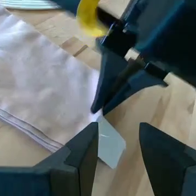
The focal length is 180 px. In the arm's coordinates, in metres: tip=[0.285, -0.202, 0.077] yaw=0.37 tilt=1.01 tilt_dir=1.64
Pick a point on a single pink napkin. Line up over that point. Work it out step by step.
Single pink napkin: pixel (8, 70)
Going straight down, the gripper lands at: (73, 164)
Offset right in the image ≈ -0.087 m
Offset up in the image ≈ 0.092 m
Image right, in the arm's axes = (cos(yaw), sin(yaw)) = (cos(0.37), sin(0.37)) = (0.932, 0.362)
Image up, in the arm's axes = (-sin(yaw), cos(yaw)) = (-0.362, 0.932)
Move = offset right × image right + offset up × image up = -0.087 × (0.932, 0.362) + 0.092 × (-0.362, 0.932) = (-0.114, 0.054) m
New position = tip + move = (0.285, -0.202) + (-0.114, 0.054) = (0.171, -0.148) m
Length of the move = √((-0.114)² + 0.054²) = 0.126 m
Lined up before the move (within 0.02 m)? 0.126 ≥ 0.02, so no
